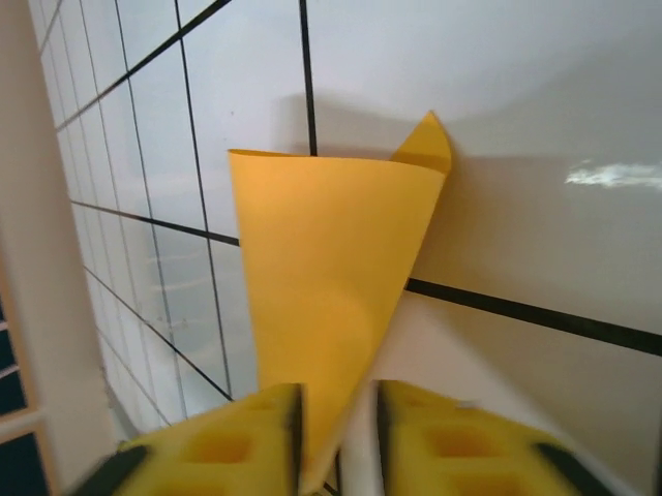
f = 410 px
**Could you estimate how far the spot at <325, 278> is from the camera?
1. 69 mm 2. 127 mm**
2

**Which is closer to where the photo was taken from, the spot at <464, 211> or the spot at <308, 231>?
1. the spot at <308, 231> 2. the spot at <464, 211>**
2

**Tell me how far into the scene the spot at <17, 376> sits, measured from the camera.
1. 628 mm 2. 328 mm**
1

